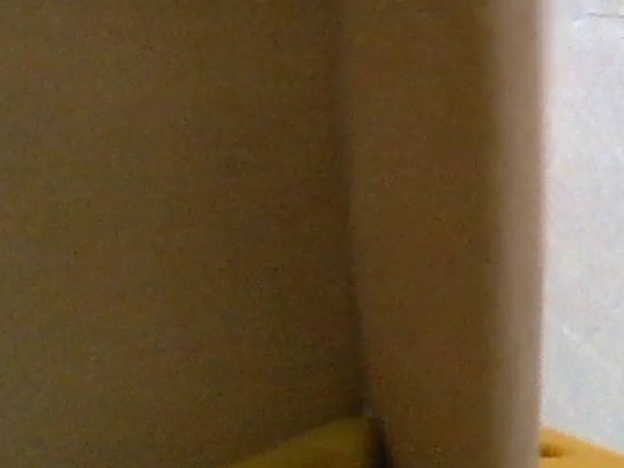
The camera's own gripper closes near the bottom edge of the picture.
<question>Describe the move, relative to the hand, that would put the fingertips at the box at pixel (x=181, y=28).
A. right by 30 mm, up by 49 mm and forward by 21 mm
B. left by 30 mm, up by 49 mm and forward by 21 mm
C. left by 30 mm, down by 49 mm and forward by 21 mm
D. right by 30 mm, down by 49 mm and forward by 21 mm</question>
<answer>B. left by 30 mm, up by 49 mm and forward by 21 mm</answer>
